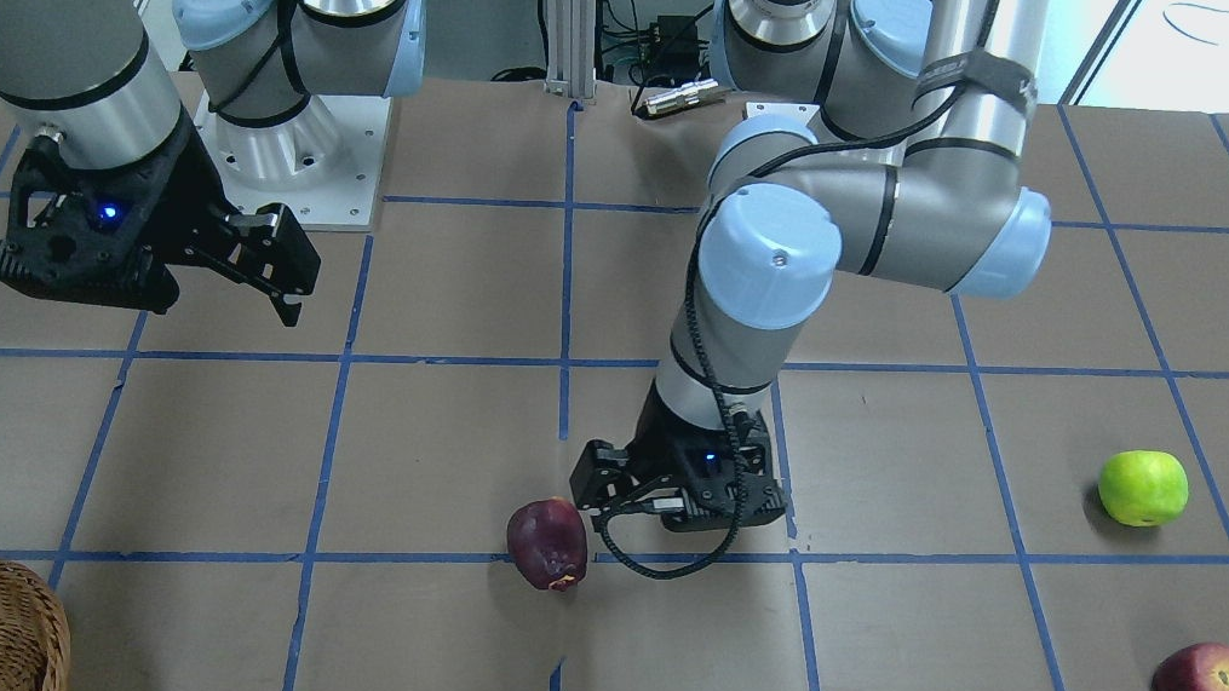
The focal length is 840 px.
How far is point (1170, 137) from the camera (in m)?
1.22
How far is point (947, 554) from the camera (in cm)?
87.3
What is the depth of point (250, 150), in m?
1.02
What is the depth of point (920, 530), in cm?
88.9
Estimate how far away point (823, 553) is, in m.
0.87
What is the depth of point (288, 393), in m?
0.94
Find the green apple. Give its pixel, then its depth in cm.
(1142, 489), 84.6 cm
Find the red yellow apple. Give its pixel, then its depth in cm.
(1209, 685), 75.8 cm
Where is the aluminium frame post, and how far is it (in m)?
(572, 16), 1.090 m
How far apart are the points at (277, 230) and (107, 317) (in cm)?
61.1
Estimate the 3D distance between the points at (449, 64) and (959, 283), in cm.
202.3
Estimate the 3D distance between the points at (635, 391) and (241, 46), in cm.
56.3
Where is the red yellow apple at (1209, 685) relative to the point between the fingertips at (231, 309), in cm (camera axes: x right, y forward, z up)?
80.3, 16.0, -31.5
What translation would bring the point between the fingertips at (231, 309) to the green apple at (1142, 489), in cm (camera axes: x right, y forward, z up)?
79.6, 24.7, -14.5
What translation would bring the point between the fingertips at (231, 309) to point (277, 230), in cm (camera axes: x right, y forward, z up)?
7.1, -9.1, 3.4
